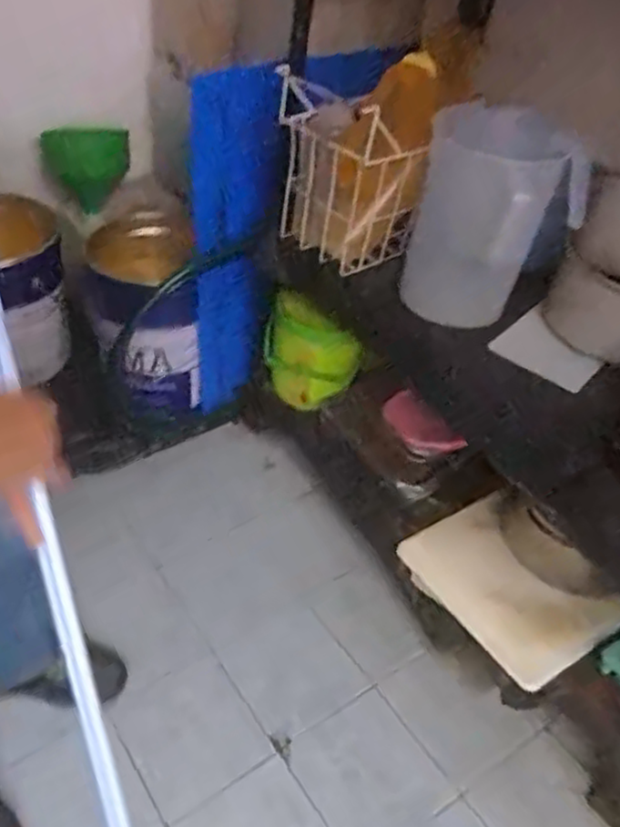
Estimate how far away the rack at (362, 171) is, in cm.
111.5
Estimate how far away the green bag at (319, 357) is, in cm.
137.9
